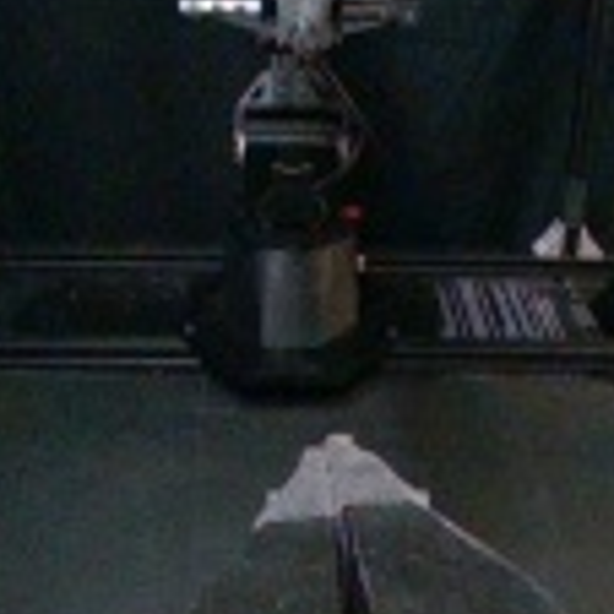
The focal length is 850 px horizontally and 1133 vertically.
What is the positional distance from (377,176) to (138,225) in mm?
281

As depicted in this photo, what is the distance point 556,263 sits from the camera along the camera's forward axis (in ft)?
3.146

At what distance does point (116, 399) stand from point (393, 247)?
0.380 m

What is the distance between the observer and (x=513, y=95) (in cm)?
95.5

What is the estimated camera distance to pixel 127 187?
98.5 centimetres

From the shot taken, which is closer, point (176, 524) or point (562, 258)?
point (176, 524)

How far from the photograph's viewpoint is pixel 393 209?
0.985m

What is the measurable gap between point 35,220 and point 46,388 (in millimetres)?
274

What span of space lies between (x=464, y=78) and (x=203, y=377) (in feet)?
1.260

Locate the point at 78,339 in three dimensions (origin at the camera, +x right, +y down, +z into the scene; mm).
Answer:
(-215, 24, 804)

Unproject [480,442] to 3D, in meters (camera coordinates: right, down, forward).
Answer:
(0.149, 0.088, 0.727)

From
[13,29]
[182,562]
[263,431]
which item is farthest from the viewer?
[13,29]

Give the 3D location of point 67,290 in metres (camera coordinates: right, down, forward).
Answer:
(-0.255, -0.013, 0.910)

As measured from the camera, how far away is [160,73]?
3.102 feet

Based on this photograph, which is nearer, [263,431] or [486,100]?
[263,431]

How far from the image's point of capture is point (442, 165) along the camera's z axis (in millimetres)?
966

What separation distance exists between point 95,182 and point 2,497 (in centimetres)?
39.4

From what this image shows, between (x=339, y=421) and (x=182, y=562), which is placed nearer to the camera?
(x=182, y=562)

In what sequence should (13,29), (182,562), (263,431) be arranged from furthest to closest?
(13,29) → (263,431) → (182,562)

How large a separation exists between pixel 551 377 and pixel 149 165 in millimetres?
477

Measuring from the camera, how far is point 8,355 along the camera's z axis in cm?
79.0

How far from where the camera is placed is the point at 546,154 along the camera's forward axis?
98.5cm

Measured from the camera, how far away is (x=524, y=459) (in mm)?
711
